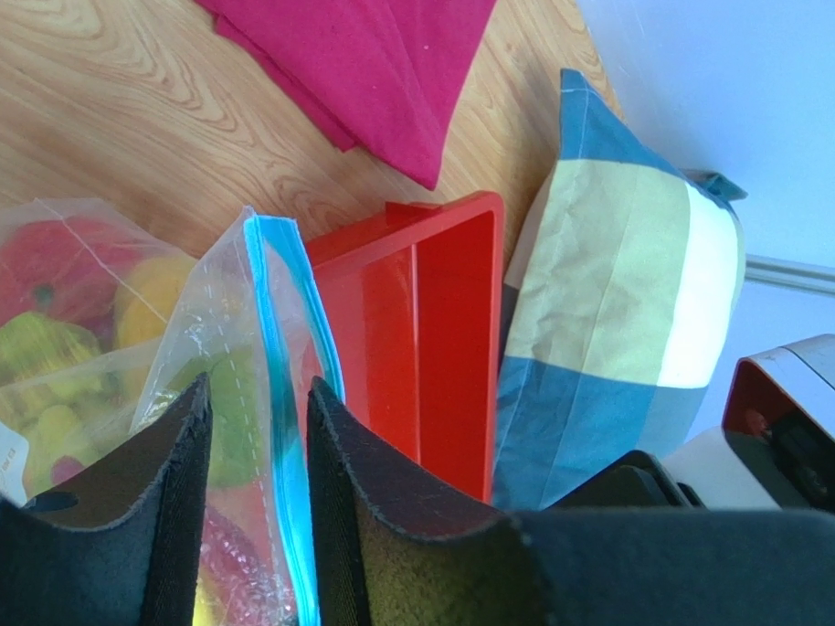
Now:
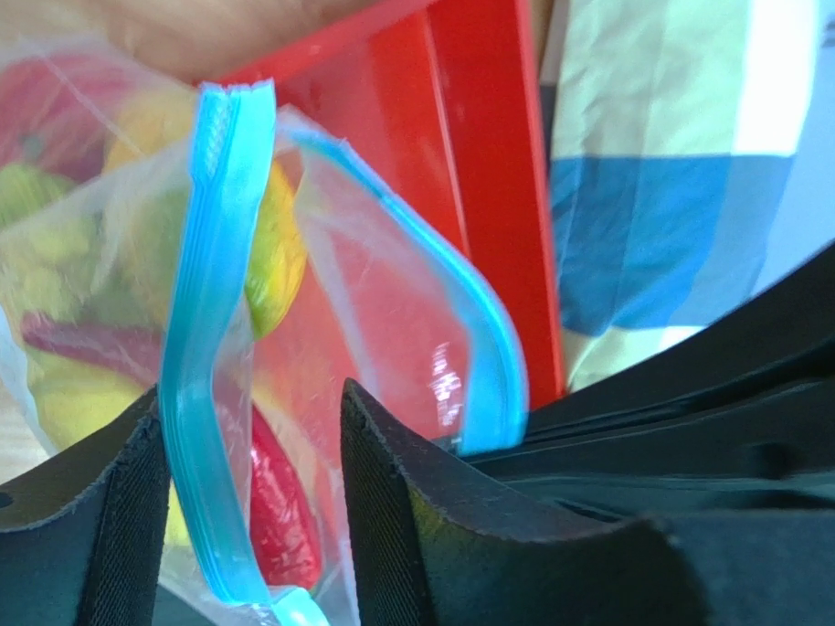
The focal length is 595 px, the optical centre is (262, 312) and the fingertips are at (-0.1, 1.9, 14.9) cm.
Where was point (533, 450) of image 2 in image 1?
out of view
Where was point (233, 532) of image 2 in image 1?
out of view
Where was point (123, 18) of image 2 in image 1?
[149, 211]
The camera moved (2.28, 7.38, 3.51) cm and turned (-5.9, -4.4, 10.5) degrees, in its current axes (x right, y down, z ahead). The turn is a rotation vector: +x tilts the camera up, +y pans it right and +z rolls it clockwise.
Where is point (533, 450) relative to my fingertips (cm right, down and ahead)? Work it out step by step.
Same point in image 1: out of view, so can't triangulate
Depth ≈ 14.4 cm
Right of the camera = (x - centre x) * depth / focal length = (533 - 262) * 14.4 / 595 = 6.6 cm
Down from the camera = (y - centre y) * depth / focal length = (450 - 312) * 14.4 / 595 = 3.3 cm
From the fingertips = (right, down, depth) - fingertips = (6.6, 3.3, 14.4) - (-0.1, 1.9, 14.9) = (6.7, 1.4, -0.5) cm
If I closed now, would that point be between the fingertips? no
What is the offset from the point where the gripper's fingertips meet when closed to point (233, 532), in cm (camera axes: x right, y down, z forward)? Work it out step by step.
Same point in image 1: out of view, so can't triangulate
Depth ≈ 13.0 cm
Right of the camera = (x - centre x) * depth / focal length = (233 - 262) * 13.0 / 595 = -0.6 cm
Down from the camera = (y - centre y) * depth / focal length = (532 - 312) * 13.0 / 595 = 4.8 cm
From the fingertips = (right, down, depth) - fingertips = (-0.6, 4.8, 13.0) - (-0.1, 1.9, 14.9) = (-0.5, 2.9, -1.9) cm
If I closed now, would that point be between the fingertips? maybe
